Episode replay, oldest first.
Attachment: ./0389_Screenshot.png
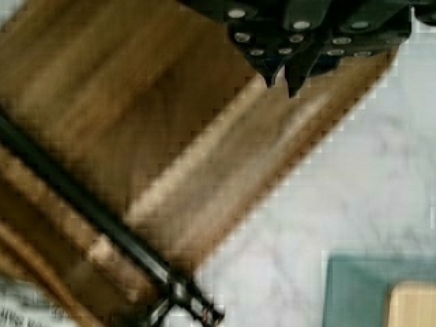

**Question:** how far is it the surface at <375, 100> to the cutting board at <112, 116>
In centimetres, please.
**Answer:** approx. 26.1 centimetres

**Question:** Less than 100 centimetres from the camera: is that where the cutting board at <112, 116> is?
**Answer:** yep

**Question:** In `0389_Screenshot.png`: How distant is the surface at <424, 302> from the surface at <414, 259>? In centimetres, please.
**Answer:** approx. 16.5 centimetres

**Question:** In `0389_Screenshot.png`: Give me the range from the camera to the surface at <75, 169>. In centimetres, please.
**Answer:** approx. 40.8 centimetres

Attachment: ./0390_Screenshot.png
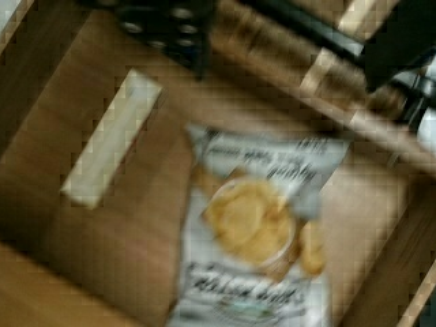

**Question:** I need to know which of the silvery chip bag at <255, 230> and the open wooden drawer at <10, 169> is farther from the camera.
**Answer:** the open wooden drawer

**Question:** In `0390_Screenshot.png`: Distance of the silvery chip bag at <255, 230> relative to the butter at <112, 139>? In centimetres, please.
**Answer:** approx. 13.7 centimetres

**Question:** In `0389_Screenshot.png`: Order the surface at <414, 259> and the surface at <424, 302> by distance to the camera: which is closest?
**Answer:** the surface at <424, 302>

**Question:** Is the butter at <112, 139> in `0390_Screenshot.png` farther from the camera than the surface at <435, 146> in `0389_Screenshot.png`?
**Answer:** nope

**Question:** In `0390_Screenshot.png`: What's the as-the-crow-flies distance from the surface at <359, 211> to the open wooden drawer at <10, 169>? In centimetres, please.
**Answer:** approx. 31.1 centimetres

